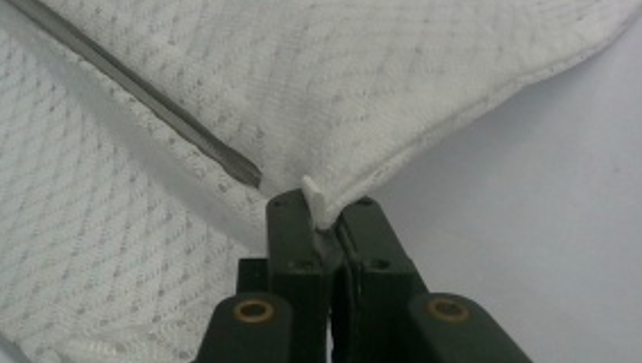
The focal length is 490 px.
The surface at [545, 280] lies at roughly 14.7 cm from the camera.
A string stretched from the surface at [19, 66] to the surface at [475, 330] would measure 18.6 cm.
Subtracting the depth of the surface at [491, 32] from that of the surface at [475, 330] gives -7.8 cm.
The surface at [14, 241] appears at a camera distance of 14.4 cm.
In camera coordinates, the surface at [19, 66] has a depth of 17.8 cm.
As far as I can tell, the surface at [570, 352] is 13.8 cm from the camera.
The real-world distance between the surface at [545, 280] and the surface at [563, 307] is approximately 0.9 cm.
